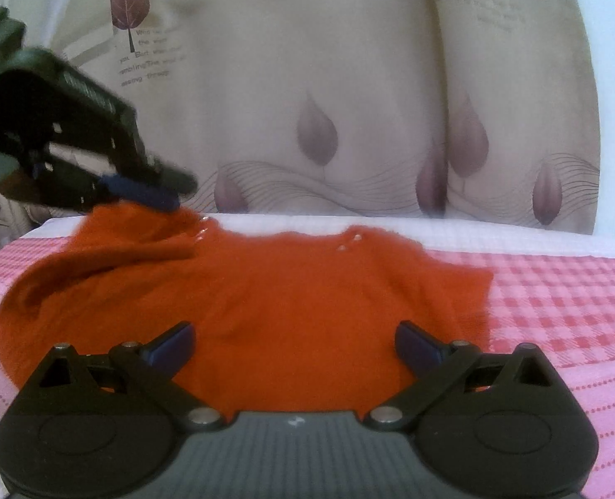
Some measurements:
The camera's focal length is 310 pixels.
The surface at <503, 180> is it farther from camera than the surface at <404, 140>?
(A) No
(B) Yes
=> A
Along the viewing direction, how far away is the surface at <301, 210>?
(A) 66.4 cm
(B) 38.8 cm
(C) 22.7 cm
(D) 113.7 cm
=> B
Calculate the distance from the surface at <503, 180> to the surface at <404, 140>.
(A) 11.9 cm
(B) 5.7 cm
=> A
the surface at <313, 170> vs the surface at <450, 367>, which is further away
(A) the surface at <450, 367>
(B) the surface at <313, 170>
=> B
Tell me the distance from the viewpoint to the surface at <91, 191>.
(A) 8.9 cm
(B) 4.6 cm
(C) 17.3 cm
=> C
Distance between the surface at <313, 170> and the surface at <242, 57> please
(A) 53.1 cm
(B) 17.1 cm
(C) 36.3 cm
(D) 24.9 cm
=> B
